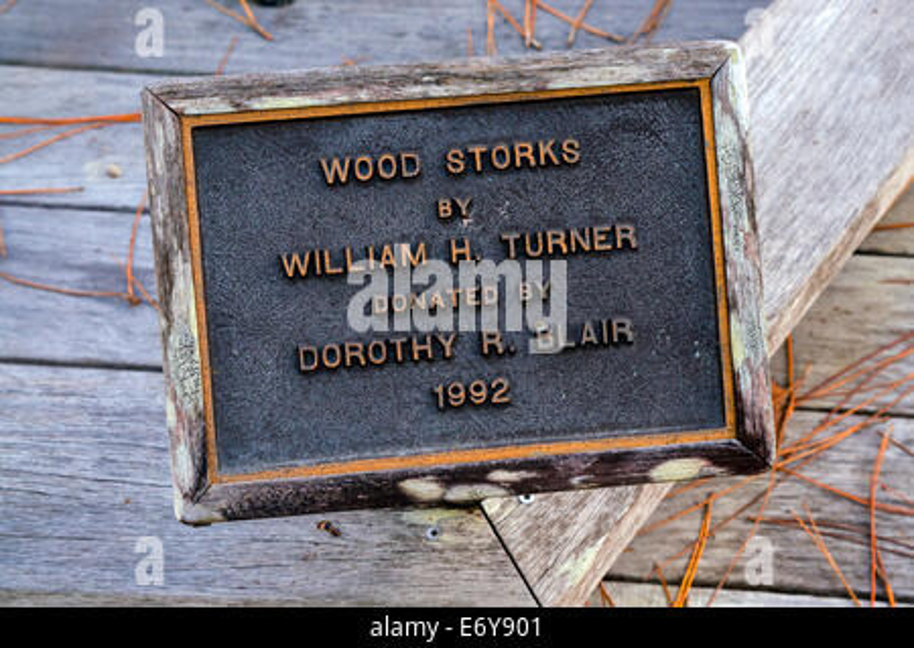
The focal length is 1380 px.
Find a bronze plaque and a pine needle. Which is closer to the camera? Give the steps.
Bronze plaque: at (458, 291), depth ≈ 82.0 cm
Pine needle: at (693, 559), depth ≈ 101.0 cm
Comparison: 82.0 < 101.0
Answer: bronze plaque
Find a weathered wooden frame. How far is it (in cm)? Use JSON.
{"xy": [453, 470], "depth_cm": 82.4}
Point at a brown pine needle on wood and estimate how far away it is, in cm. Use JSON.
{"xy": [872, 519], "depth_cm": 99.9}
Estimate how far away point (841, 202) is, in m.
0.93
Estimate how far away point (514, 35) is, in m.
1.05
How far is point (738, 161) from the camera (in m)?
0.81
